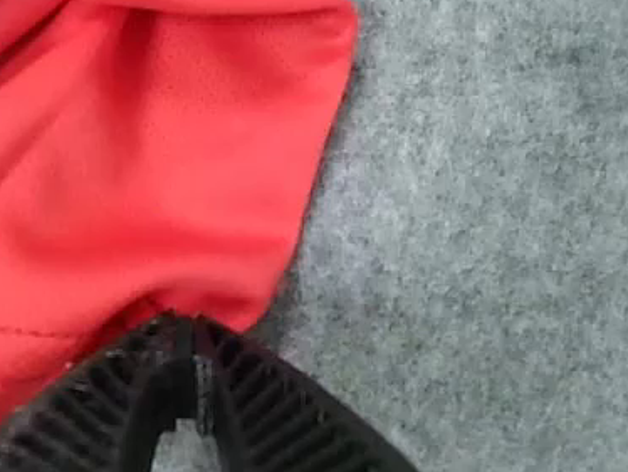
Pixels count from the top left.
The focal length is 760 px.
Q1. How far does the spot at pixel (x=430, y=267) lie from the point of view of this shot (centimeters)?
A1. 14.9 cm

Q2. What's the camera's distance to the spot at pixel (x=286, y=31) (centimeters)?
A2. 14.1 cm

Q3. Please report the distance between the lens and the spot at pixel (x=601, y=445). Answer in centimeters.
A3. 15.4 cm

Q4. how far apart the spot at pixel (x=286, y=31) and the spot at pixel (x=264, y=360)
Answer in centimeters.
A4. 6.3 cm

Q5. Check if the spot at pixel (x=358, y=444) is closer to camera than the spot at pixel (x=17, y=115). Return a boolean.
A5. True

Q6. depth of the spot at pixel (x=264, y=360)
Answer in centimeters.
A6. 11.4 cm

Q7. Range to the spot at pixel (x=44, y=101) (centimeters)?
A7. 12.6 cm

Q8. How much distance lies between the spot at pixel (x=44, y=101) and the spot at pixel (x=17, y=115), point to point (centimeters)?
A8. 0.5 cm

